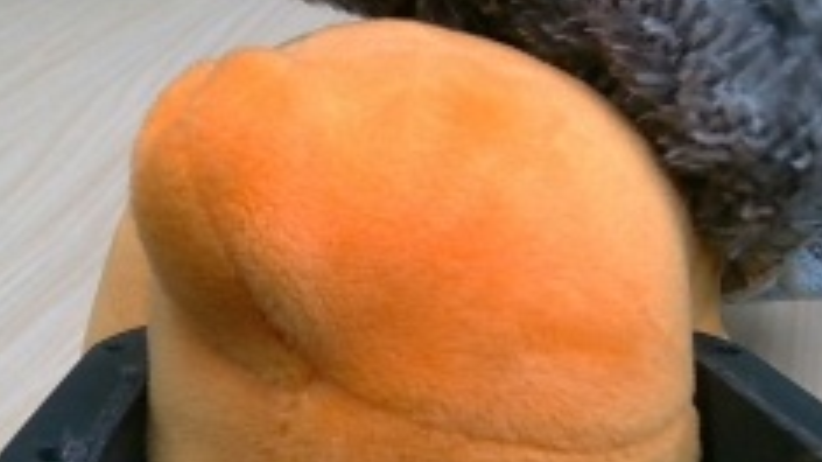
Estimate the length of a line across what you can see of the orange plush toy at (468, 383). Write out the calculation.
Physical size ≈ 5.5 cm
Endpoints: (150, 395), (692, 375)
Size in pixels = √((692 − 150)² + (395 − 375)²) = 542 px
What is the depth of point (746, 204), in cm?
10.7
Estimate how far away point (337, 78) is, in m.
0.069
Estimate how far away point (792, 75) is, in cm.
9.9
